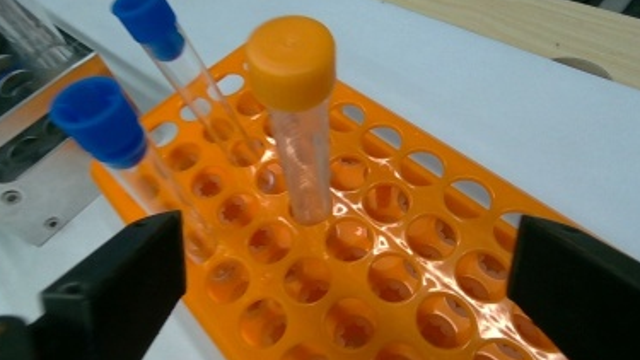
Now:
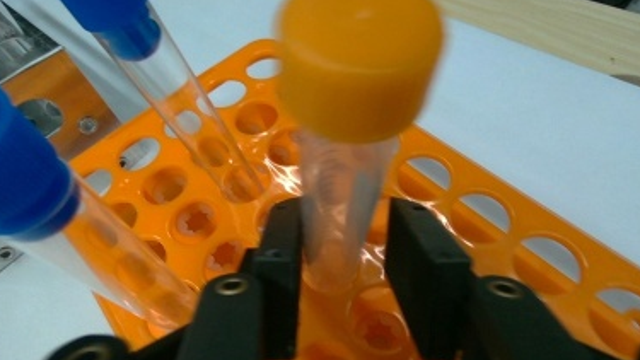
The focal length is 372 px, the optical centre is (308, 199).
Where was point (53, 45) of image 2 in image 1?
[89, 51]
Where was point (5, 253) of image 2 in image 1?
[53, 223]
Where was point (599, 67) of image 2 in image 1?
[546, 51]
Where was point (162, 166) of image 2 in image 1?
[180, 143]
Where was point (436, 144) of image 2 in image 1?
[391, 116]
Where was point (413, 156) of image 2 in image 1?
[374, 126]
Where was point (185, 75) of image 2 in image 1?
[199, 71]
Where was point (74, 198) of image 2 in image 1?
[145, 146]
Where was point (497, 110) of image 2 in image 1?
[454, 90]
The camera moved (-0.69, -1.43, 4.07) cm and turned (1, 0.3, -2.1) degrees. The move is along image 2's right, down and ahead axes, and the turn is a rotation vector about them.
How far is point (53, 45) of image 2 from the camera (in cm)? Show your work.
Same point in image 1: (89, 51)
Lens distortion: small
Corrected for the turn = (89, 51) rotated by (-1, -0.3, 2.1) degrees = (93, 50)
Shift in x = 93 - 53 = 40 px
Pixels from centre = 93 - 308 = -215 px
Depth = (focal length * move right - pixels from centre * move ahead) / shift = (372 * (-0.69) - (-215) * 4.07) / 40 = (-256.68 - (-875.05)) / 40 = 618.37 / 40 = 15.5 cm
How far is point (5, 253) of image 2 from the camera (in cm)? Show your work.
Same point in image 1: (53, 223)
Lens distortion: small
Corrected for the turn = (53, 223) rotated by (-1, -0.3, 2.1) degrees = (49, 220)
Shift in x = 49 - 5 = 44 px
Pixels from centre = 49 - 308 = -259 px
Depth = (focal length * move right - pixels from centre * move ahead) / shift = (372 * (-0.69) - (-259) * 4.07) / 44 = (-256.68 - (-1054.13)) / 44 = 797.45 / 44 = 18.1 cm
